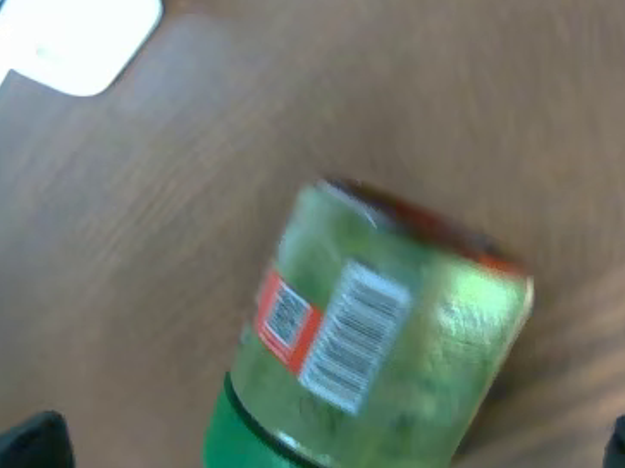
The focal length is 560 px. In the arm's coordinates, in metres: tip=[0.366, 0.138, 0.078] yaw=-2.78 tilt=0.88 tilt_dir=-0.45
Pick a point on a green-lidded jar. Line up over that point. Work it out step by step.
Green-lidded jar: at (309, 381)
Going straight down, the gripper lands at: (457, 415)
Offset right in the image: about -0.027 m
Offset up in the image: about 0.008 m
Image right, in the arm's axes = (cos(yaw), sin(yaw)) = (cos(-2.78), sin(-2.78)) = (-0.935, -0.354)
Image up, in the arm's axes = (-sin(yaw), cos(yaw)) = (0.354, -0.935)
Move = offset right * image right + offset up * image up = -0.027 * (-0.935, -0.354) + 0.008 * (0.354, -0.935) = (0.028, 0.002) m
New position = tip + move = (0.366, 0.138) + (0.028, 0.002) = (0.394, 0.140) m
Distance to move = sqrt(0.028^2 + 0.002^2) = 0.028 m
Lined up before moving (within 0.02 m)? 0.028 >= 0.02, so no
